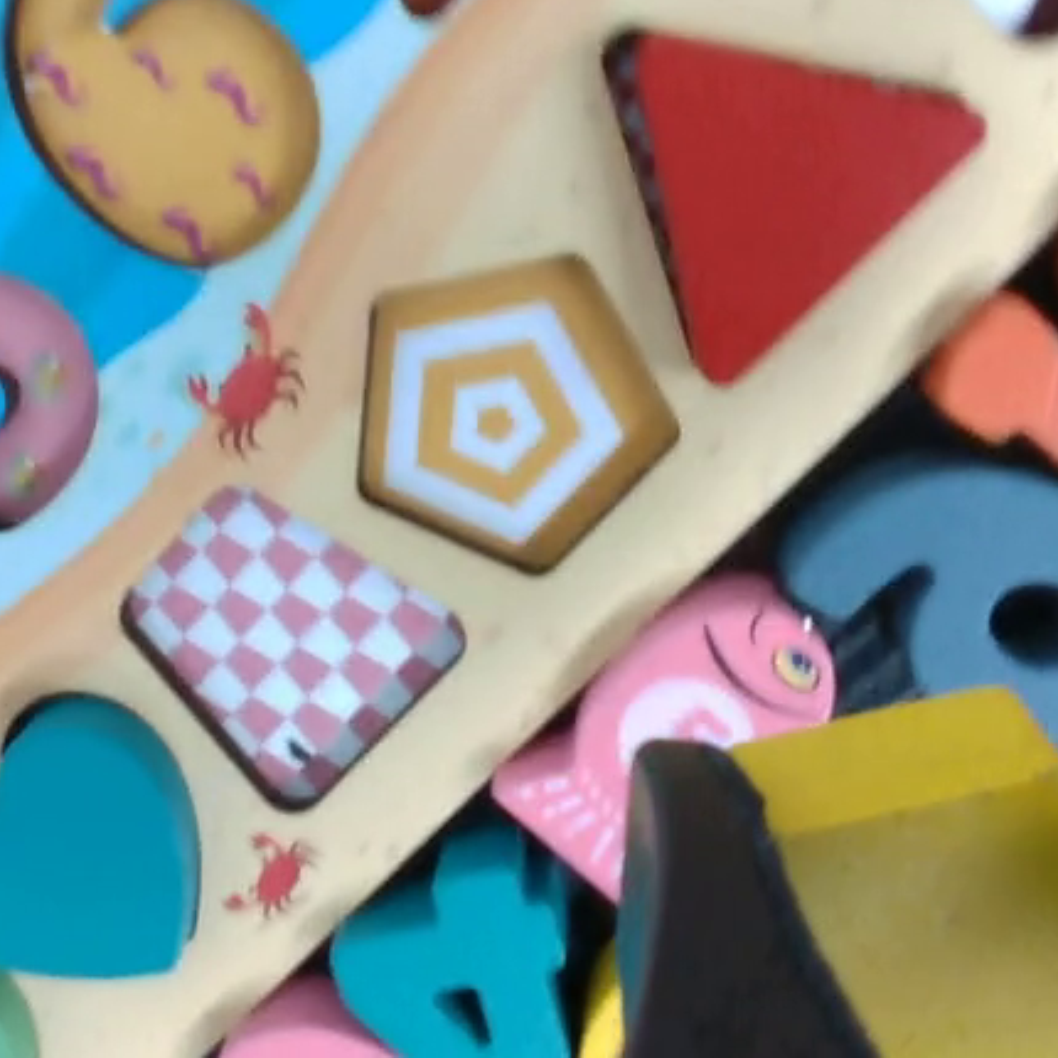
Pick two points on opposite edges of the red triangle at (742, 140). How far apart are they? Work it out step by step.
Physical size: about 3.1 cm
Edges: (638, 35), (857, 258)
Size in the image = sqrt((857 - 638)^2 + (258 - 35)^2) = 313 px
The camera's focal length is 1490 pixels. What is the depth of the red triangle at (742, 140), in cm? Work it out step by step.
Depth = focal length * physical size / size in the image = 1490 * 3.1 / 313 = 14.8 cm
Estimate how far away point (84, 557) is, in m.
0.179
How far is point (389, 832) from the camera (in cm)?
18.2
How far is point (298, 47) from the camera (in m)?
0.160
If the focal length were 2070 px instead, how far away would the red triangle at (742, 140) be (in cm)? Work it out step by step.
Depth = focal length * physical size / size in the image = 2070 * 3.1 / 313 = 20.5 cm
